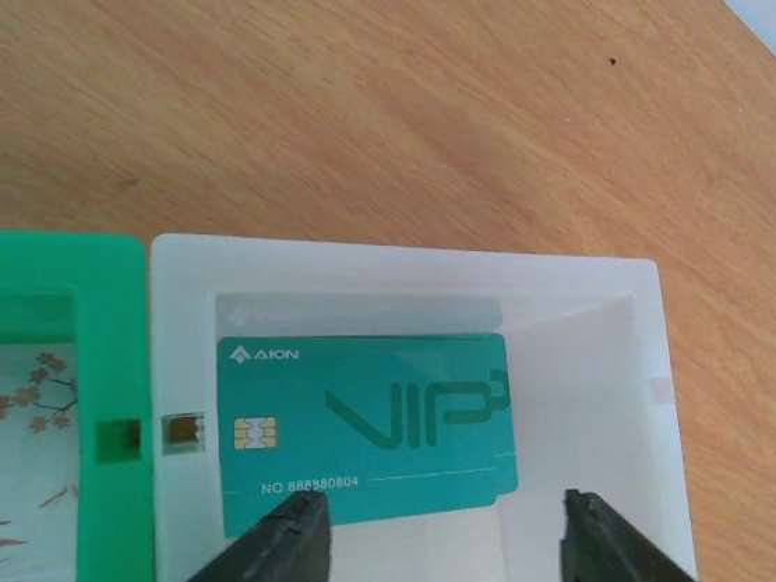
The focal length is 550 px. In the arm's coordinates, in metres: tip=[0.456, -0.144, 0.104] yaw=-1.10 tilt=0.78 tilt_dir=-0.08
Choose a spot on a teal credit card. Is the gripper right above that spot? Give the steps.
Teal credit card: pixel (388, 424)
Going straight down, the gripper lands at: (333, 488)
Gap right in the image ≈ 0.016 m
Gap up in the image ≈ 0.019 m
Image right, in the arm's axes = (cos(yaw), sin(yaw)) = (cos(-1.10), sin(-1.10)) = (0.454, -0.891)
Image up, in the arm's axes = (-sin(yaw), cos(yaw)) = (0.891, 0.454)
Move = gap right × image right + gap up × image up = 0.016 × (0.454, -0.891) + 0.019 × (0.891, 0.454) = (0.024, -0.006) m
Target = tip + move = (0.456, -0.144) + (0.024, -0.006) = (0.480, -0.150) m
Length of the move = √(0.024² + (-0.006)²) = 0.025 m
Lined up (within 0.02 m)? 0.025 ≥ 0.02, so no
